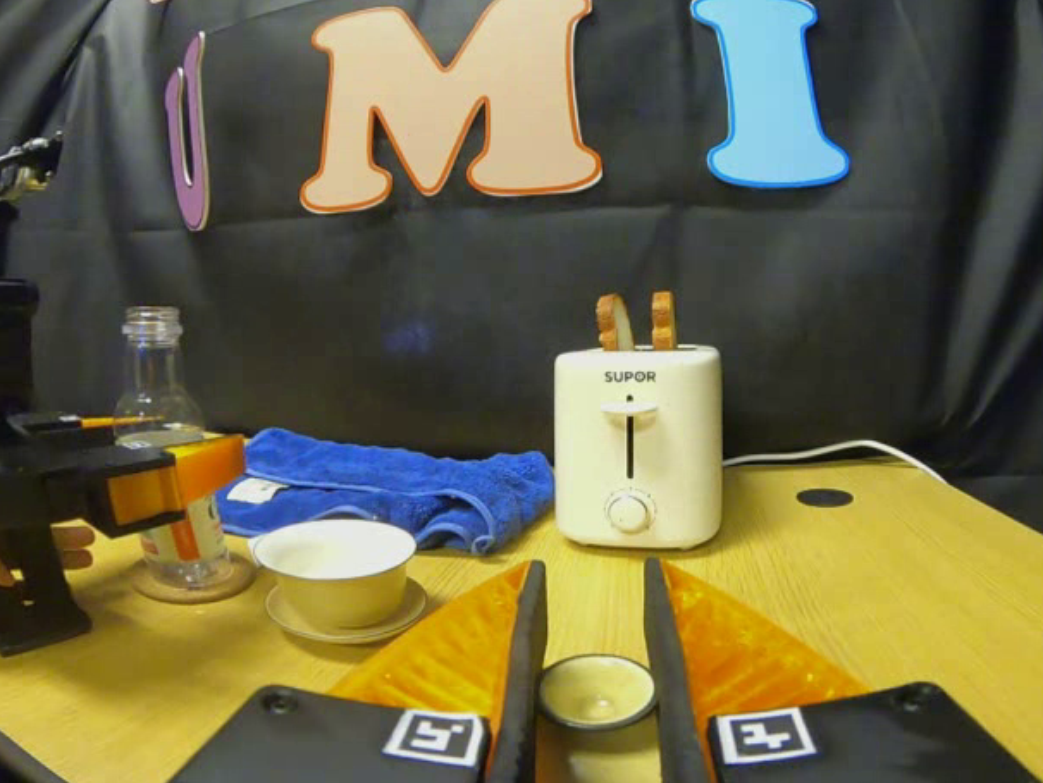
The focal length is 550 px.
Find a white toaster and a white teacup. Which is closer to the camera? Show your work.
White toaster: pixel (635, 394), depth ≈ 38.3 cm
White teacup: pixel (336, 558), depth ≈ 25.7 cm
Comparison: 25.7 < 38.3
Closer to the camera: white teacup
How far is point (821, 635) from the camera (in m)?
0.242
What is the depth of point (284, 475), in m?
0.464
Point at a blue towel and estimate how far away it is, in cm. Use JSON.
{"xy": [467, 506], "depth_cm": 40.7}
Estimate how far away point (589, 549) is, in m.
0.404
